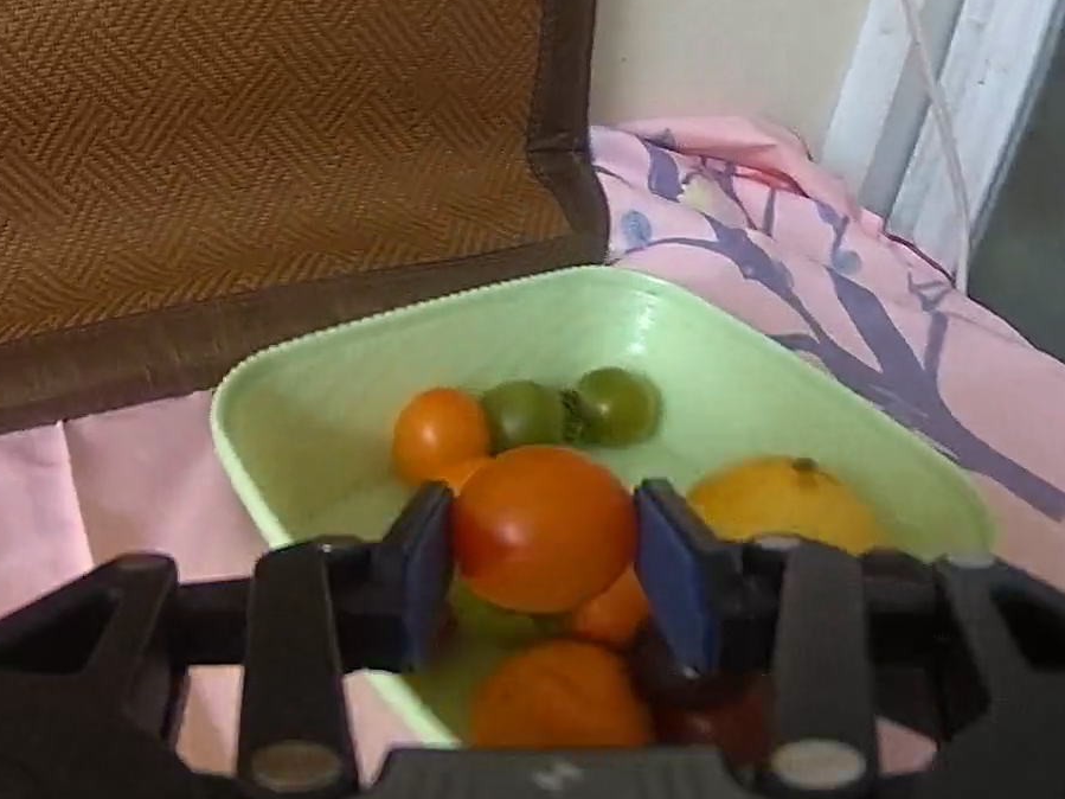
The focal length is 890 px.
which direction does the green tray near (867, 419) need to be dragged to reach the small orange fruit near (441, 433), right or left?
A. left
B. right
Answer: A. left
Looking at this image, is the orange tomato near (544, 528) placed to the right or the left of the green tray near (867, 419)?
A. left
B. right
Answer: A. left
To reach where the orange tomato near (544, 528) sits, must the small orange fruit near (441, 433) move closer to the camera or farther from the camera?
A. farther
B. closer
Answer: B. closer
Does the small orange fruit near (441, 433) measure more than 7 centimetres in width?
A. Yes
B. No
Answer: B. No
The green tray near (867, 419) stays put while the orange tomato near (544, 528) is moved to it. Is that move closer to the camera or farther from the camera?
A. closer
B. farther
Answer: B. farther
